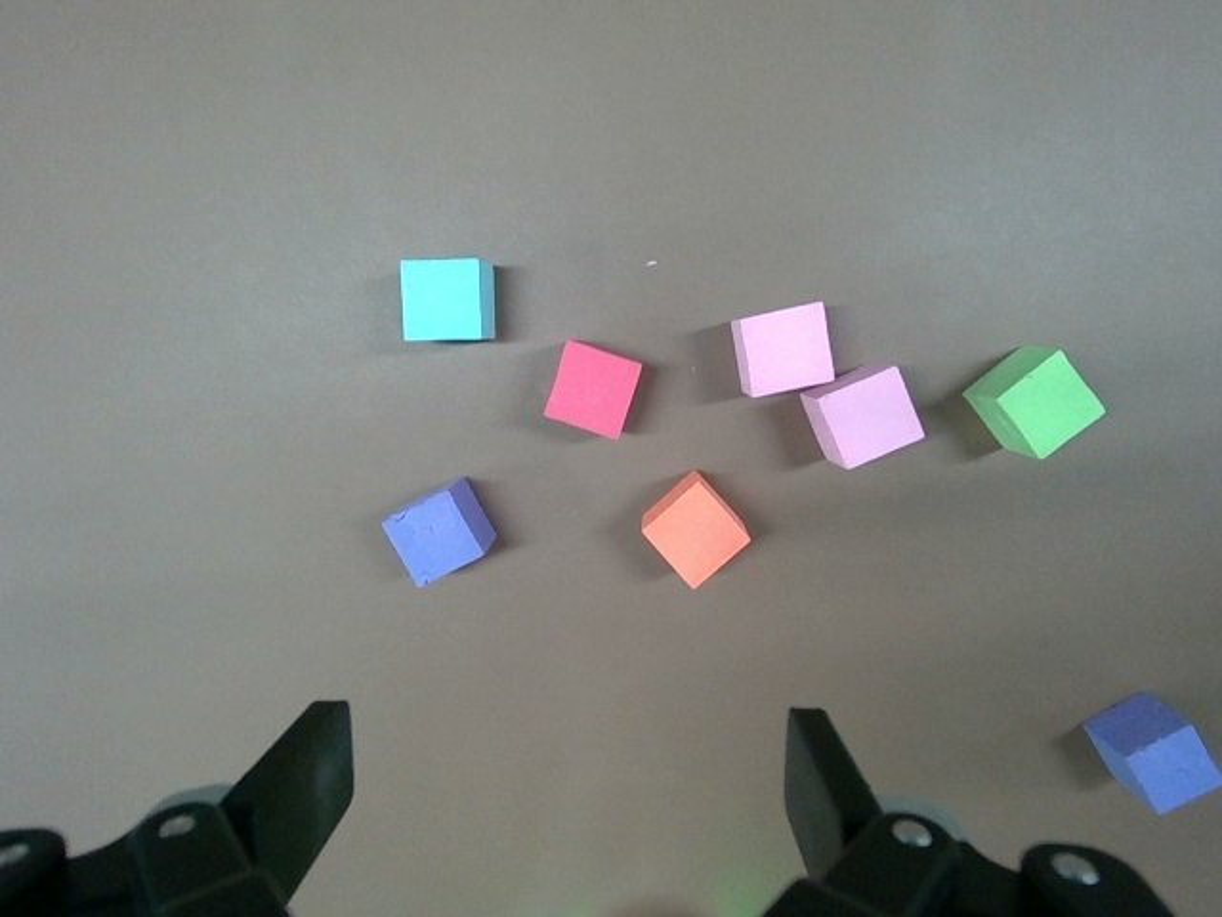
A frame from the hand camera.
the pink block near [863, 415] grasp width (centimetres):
7.2
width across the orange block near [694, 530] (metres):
0.064
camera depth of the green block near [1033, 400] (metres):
0.548
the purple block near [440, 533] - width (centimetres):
7.6
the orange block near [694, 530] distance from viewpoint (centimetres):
57.3
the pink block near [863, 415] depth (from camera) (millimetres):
554
